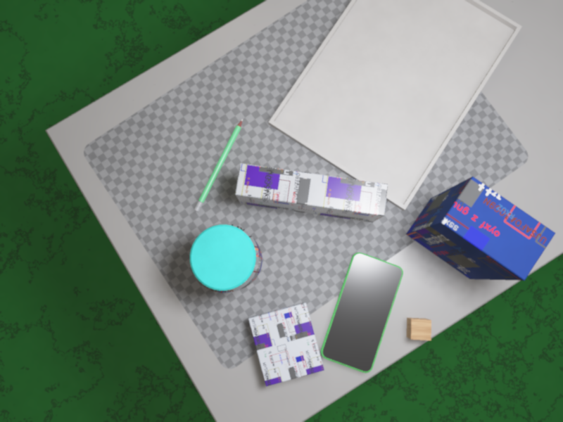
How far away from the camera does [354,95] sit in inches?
28.05

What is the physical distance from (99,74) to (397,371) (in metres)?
1.20

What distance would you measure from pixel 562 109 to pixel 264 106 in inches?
15.84

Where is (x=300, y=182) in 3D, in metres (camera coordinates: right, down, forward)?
(0.022, -0.033, 0.619)

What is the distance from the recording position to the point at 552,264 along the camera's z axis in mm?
1473

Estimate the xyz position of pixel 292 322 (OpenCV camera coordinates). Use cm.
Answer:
(1.3, 13.8, 65.2)

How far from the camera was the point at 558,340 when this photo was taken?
4.749 feet

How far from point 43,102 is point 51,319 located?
0.62 meters

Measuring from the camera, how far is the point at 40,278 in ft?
4.83

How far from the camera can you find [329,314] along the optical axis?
681 mm

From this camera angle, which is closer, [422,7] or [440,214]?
[440,214]

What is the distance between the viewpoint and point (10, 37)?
1.56m

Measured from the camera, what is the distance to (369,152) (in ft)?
2.31

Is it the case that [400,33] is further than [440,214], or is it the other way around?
[400,33]

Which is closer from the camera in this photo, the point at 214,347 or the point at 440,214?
the point at 440,214

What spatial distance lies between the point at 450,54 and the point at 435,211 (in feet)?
0.81

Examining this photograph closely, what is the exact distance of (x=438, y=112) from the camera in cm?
70.9
